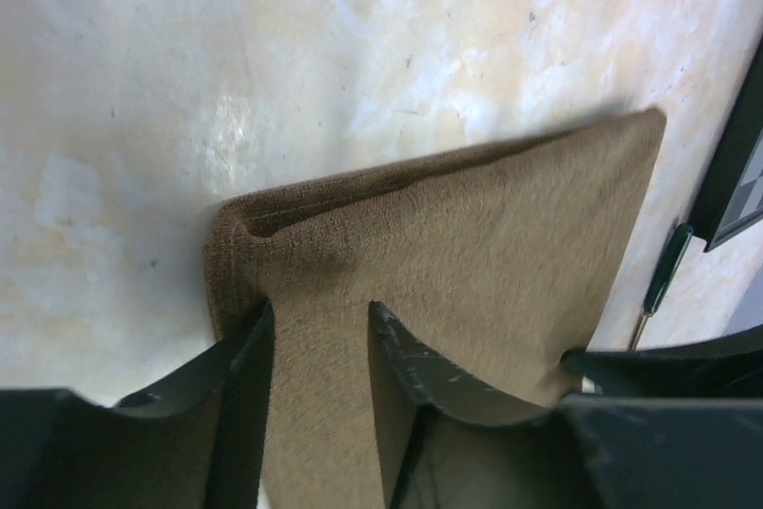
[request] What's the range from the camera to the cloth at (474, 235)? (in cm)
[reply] 20.0
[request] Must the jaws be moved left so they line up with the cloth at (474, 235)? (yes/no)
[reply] no
